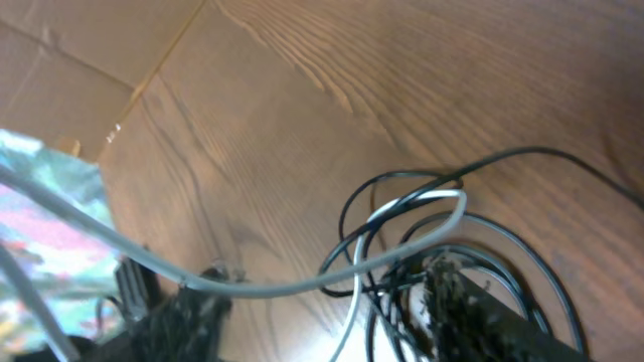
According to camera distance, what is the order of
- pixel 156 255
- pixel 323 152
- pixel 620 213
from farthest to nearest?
pixel 156 255
pixel 323 152
pixel 620 213

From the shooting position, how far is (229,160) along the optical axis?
0.49m

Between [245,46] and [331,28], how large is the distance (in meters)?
0.18

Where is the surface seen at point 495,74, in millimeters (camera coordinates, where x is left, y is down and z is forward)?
(-167, -99, 307)

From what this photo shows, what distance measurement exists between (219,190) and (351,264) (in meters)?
0.25

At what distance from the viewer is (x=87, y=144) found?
746 mm

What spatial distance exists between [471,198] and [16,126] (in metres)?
0.84

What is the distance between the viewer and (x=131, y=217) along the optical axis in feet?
1.98

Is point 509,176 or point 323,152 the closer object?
point 509,176

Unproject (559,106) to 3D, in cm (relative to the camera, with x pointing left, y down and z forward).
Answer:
(-20.1, -6.1, 27.0)

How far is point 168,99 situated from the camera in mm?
655

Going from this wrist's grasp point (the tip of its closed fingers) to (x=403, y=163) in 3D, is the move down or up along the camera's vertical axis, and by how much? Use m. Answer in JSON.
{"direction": "up", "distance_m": 0.051}

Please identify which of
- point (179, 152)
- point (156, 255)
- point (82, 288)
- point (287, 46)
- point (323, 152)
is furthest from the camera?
point (82, 288)

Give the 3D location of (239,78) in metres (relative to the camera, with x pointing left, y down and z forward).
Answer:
(0.130, -0.165, 0.536)

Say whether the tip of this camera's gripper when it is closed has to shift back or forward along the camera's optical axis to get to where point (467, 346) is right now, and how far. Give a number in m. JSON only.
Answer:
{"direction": "back", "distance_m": 0.018}

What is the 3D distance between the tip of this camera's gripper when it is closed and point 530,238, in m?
0.23

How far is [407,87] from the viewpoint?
0.36m

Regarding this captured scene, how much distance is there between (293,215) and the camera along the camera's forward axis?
39.3 centimetres

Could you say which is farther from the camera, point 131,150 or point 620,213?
point 131,150

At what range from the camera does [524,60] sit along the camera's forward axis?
0.30 meters

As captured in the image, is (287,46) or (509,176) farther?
(287,46)

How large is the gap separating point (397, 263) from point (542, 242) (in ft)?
0.38

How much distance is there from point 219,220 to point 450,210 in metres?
0.31

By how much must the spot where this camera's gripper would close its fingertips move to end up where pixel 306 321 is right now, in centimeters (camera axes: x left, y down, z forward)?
(1.3, 11.5, 24.8)

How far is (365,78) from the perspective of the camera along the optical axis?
391 millimetres

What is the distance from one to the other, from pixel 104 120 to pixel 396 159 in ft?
2.30

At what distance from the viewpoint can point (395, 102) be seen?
14.16 inches
